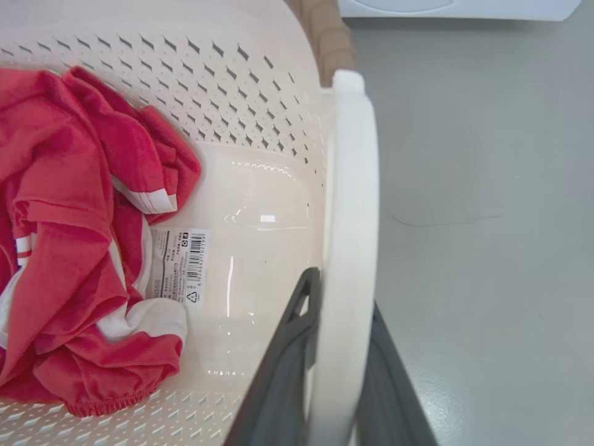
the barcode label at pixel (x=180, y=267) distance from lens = 9.0 in
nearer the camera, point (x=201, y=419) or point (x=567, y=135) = point (x=201, y=419)
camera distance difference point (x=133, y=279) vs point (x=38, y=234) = 1.4 in
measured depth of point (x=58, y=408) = 7.2 in
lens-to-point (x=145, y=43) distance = 6.7 in
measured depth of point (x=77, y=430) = 6.7 in
